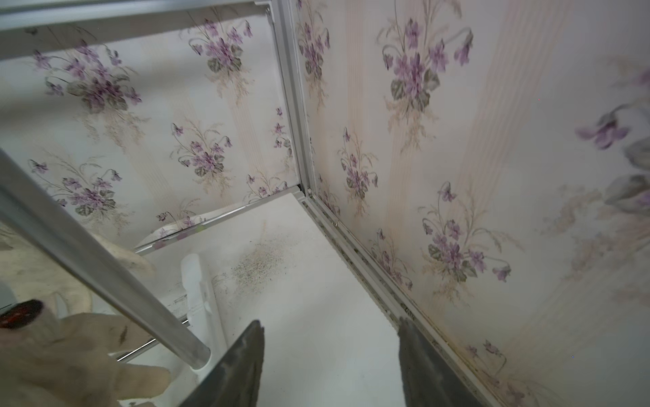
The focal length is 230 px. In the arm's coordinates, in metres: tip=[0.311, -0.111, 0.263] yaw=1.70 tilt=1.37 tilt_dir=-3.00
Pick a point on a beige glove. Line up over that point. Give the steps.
Beige glove: pixel (57, 365)
Going straight down, the gripper lands: below the image
Gap right in the image ~ -0.202 m
Gap up in the image ~ 0.017 m
Image right, in the arm's axes = (cos(yaw), sin(yaw)) = (cos(1.70), sin(1.70)) = (-0.129, 0.992)
Image up, in the arm's axes = (-sin(yaw), cos(yaw)) = (-0.992, -0.129)
Move = gap right * image right + gap up * image up = -0.202 * (-0.129, 0.992) + 0.017 * (-0.992, -0.129) = (0.009, -0.203) m
New position = tip + move = (0.311, -0.111) + (0.009, -0.203) = (0.320, -0.314) m
Length of the move = sqrt(0.009**2 + (-0.203)**2) = 0.203 m
Lined up before moving (within 0.02 m)? 0.203 >= 0.02, so no
